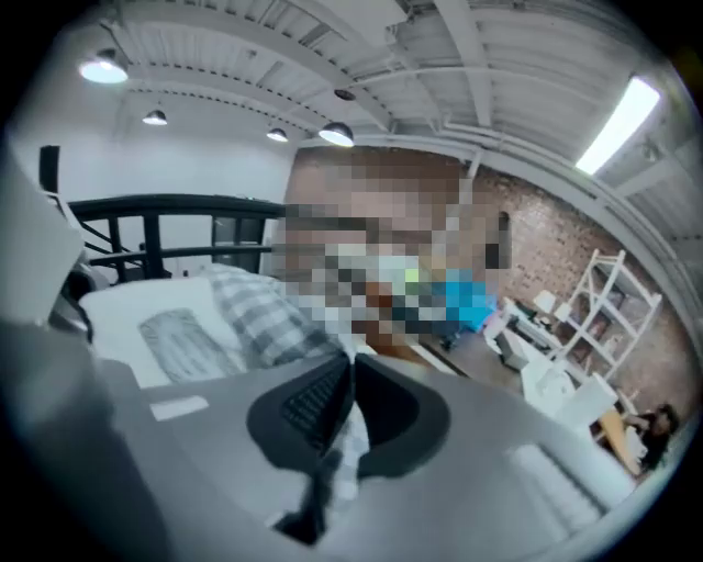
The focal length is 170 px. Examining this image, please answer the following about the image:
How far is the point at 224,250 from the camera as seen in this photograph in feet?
2.120

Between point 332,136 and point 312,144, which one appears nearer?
point 332,136

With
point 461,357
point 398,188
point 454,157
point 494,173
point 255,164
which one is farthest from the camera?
point 255,164

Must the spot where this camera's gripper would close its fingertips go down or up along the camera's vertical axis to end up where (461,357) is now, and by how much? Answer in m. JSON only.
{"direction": "down", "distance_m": 0.259}

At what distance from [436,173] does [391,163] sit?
974 millimetres

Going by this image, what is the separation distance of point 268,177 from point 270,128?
1.648 meters

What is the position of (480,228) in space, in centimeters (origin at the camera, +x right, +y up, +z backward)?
(185.4, 64.6, -204.3)

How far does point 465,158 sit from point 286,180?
5.805 m

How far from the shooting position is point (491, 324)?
0.683 meters

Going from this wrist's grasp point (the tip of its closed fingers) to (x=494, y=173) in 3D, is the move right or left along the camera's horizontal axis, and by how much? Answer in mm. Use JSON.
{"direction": "right", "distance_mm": 2071}

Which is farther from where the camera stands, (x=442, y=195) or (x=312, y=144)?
(x=312, y=144)

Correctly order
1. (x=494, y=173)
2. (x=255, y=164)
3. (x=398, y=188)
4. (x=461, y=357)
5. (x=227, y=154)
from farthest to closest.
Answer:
1. (x=255, y=164)
2. (x=227, y=154)
3. (x=398, y=188)
4. (x=494, y=173)
5. (x=461, y=357)

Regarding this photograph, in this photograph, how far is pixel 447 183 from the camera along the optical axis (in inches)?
89.80

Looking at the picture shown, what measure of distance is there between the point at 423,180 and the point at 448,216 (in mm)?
812

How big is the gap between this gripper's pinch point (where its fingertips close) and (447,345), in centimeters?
59.4

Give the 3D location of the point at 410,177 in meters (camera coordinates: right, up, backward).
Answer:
(1.019, 1.740, -2.683)

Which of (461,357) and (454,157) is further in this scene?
(454,157)

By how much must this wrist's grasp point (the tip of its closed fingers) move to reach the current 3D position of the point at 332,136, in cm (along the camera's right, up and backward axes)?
(-31.4, 205.2, -190.6)

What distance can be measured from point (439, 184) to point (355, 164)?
2.100 metres

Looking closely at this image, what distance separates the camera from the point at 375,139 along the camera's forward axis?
2985mm

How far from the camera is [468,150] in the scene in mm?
1914

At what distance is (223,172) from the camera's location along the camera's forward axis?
152.01 inches

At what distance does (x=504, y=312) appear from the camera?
638 mm

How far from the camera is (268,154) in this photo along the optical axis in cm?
448.9

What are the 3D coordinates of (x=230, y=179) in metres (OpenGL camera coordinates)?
(-3.949, 2.979, -4.125)

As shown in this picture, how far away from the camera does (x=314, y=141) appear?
4237 millimetres

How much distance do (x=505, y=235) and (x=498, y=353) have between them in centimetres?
212.3
